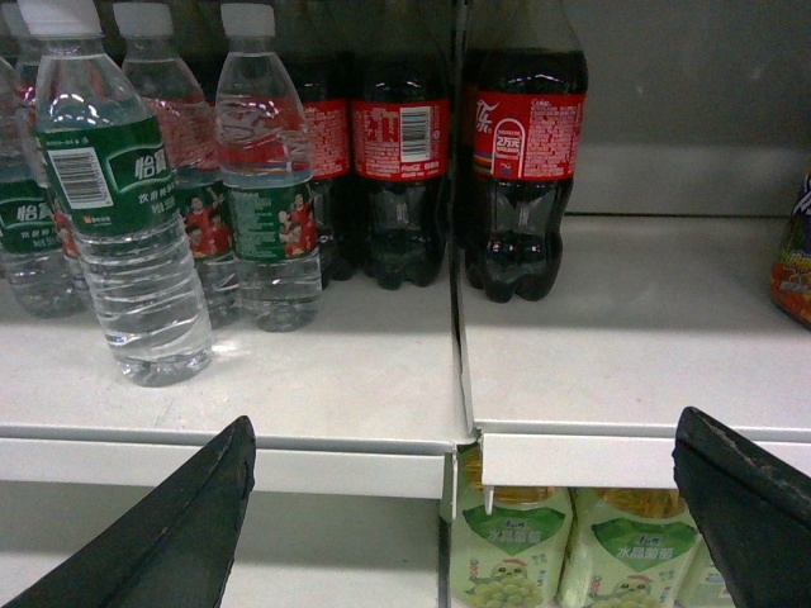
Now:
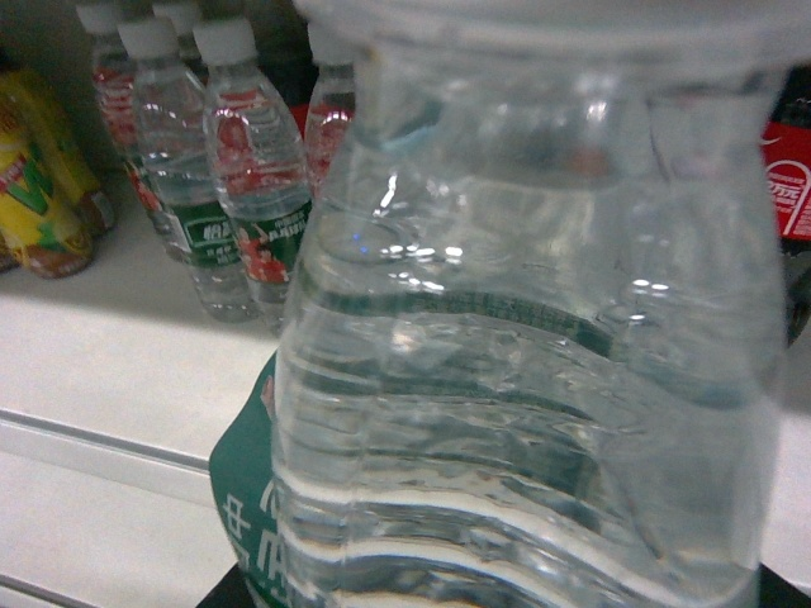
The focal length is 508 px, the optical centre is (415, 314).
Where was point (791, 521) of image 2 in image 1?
[551, 392]
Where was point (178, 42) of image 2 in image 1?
out of view
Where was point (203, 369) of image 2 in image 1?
[14, 356]
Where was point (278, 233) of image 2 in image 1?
hidden
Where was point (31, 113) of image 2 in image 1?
out of view
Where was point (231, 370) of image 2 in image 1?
[47, 354]
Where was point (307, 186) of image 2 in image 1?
hidden
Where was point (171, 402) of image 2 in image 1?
out of view
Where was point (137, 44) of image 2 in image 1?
out of view
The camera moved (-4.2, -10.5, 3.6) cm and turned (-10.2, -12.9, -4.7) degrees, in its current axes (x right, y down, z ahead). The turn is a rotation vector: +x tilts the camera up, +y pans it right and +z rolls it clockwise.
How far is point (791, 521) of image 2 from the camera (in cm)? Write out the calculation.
Match in image 1: (551, 392)
Lens distortion: small
Without the rotation = (551, 392) rotated by (10.2, 12.9, 4.7) degrees = (677, 320)
Parallax in y = 320 − 521 = -201 px
Pixels from centre = 320 − 314 = 6 px
Depth = (focal length × move down − pixels from centre × move ahead) ÷ parallax = (508 × (-10.5) − 6 × 3.6) ÷ (-201) = (-5334 − 21.6) ÷ (-201) = -5355.6 ÷ (-201) = 26.6 cm
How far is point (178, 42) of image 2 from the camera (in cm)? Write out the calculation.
Match in image 1: out of view, so can't triangulate
Depth ≈ 31.9 cm
